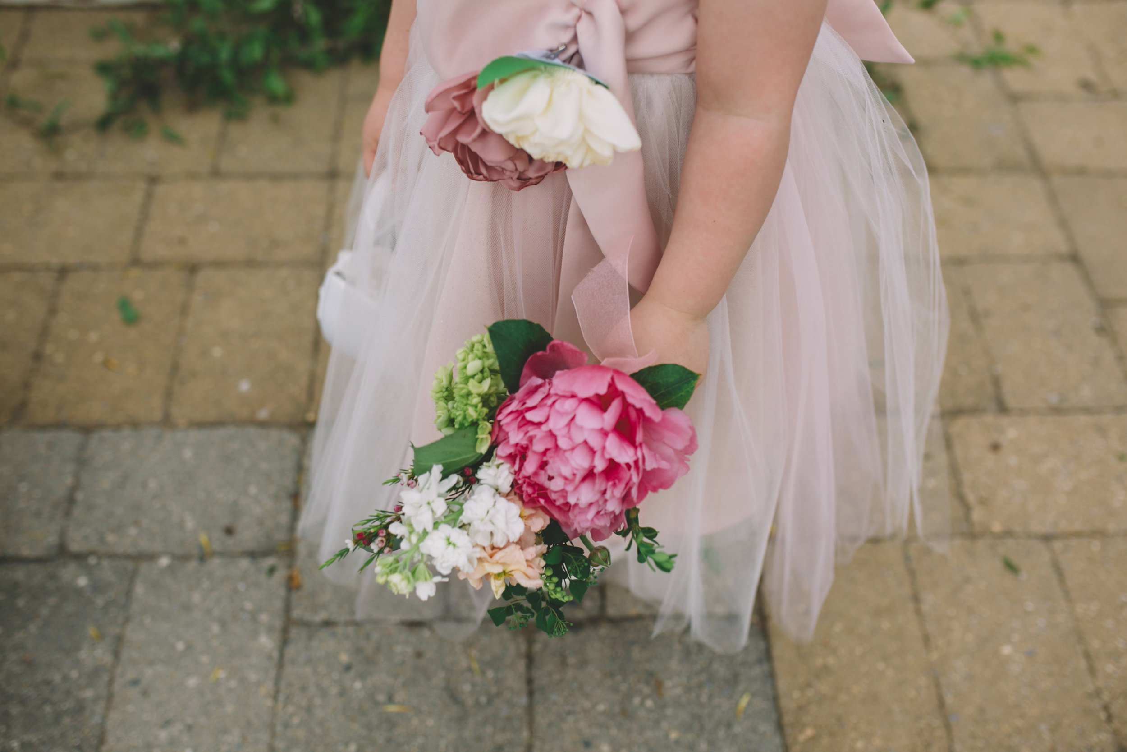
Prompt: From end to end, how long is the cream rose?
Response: Best guess, 0.081m.

